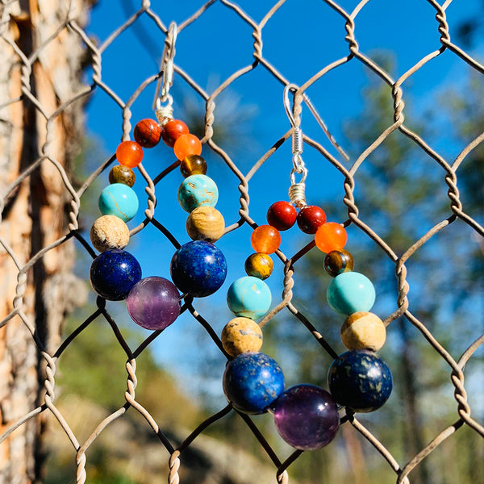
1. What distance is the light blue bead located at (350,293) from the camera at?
9.0 centimeters.
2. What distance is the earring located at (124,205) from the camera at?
10.4 centimeters.
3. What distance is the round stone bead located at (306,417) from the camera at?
8.3 centimeters.
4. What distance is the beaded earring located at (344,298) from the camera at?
9.1 centimeters.
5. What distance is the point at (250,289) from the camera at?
9.3 centimeters.
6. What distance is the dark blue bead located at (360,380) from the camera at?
8.3 centimeters.
